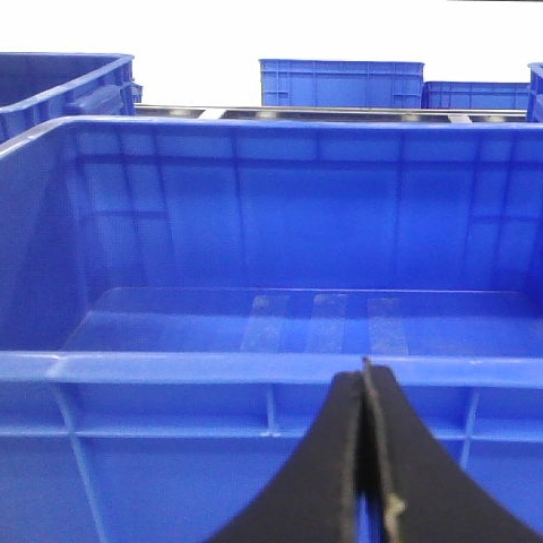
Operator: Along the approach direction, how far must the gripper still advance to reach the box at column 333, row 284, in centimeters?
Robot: 38.1 centimeters
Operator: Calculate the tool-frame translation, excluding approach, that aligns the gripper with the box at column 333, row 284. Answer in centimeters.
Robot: 2.5 centimeters left, 13.5 centimeters down
